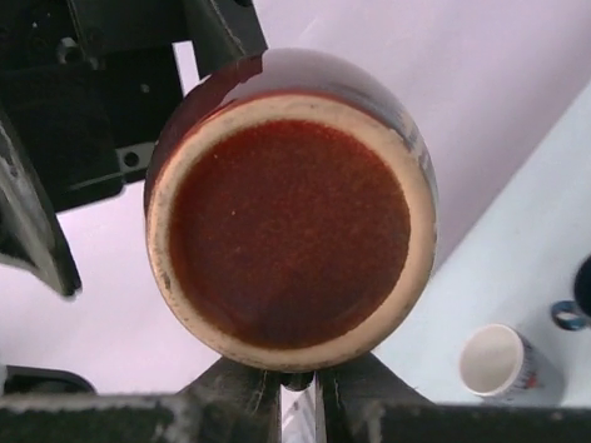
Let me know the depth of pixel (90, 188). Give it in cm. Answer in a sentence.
Pixel (90, 188) is at a depth of 18.2 cm.
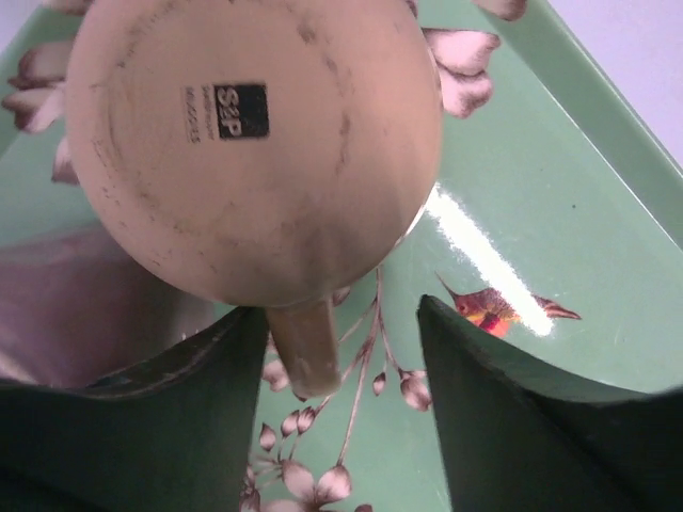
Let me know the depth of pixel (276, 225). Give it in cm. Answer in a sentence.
Pixel (276, 225) is at a depth of 10.0 cm.
